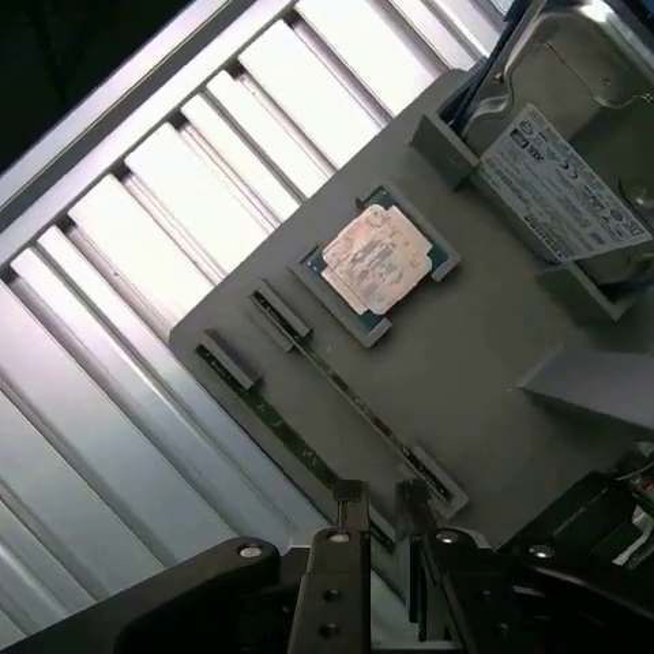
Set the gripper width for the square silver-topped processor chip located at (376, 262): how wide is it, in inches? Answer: I'd estimate 1.9 inches.
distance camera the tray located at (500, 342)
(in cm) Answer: Maybe 27.2 centimetres.
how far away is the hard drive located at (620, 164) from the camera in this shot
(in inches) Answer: Approximately 6.4 inches.
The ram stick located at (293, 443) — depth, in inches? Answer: 10.7 inches from the camera.
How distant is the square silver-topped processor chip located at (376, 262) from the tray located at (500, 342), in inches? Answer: Roughly 3.0 inches in a straight line.
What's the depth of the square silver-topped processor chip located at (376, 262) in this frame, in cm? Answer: It's about 25.8 centimetres away.
